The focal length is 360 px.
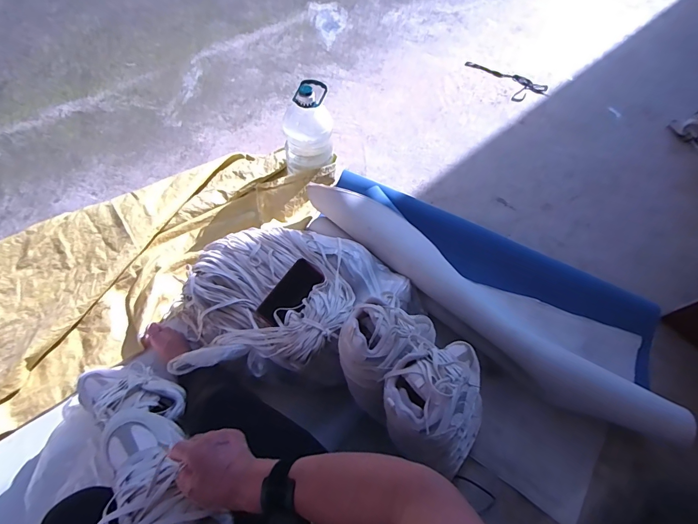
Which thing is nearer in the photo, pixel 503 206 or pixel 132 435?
pixel 132 435

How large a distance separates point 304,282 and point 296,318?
0.348ft

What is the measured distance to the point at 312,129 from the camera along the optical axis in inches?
43.40

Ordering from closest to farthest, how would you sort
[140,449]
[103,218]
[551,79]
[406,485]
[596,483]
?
[406,485]
[140,449]
[596,483]
[103,218]
[551,79]

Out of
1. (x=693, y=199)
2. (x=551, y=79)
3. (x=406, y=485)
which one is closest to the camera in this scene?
(x=406, y=485)

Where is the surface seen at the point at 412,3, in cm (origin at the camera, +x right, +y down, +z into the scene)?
(39.7, -162.4, 224.8)

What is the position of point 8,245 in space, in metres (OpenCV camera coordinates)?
(-0.989, -0.049, 1.039)

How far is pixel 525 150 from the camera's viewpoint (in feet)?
4.87

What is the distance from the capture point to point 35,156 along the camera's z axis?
4.402 ft

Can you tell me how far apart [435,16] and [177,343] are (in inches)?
91.48

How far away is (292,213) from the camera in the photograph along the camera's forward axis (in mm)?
1203

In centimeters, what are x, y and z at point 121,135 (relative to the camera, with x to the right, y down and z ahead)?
(-90.6, -50.5, 142.5)

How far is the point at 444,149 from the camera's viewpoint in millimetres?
1459

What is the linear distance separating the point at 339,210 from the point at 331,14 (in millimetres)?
1651

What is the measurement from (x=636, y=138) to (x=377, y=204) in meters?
1.42

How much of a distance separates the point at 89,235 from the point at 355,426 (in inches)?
37.52

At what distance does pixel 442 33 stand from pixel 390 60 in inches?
17.35

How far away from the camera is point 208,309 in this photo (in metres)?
0.77

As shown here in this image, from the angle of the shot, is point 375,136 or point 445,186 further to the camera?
point 375,136

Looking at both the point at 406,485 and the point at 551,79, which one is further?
the point at 551,79

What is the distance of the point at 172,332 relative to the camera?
37.40 inches

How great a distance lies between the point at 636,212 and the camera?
1383mm

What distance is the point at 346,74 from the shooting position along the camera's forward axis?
1767mm
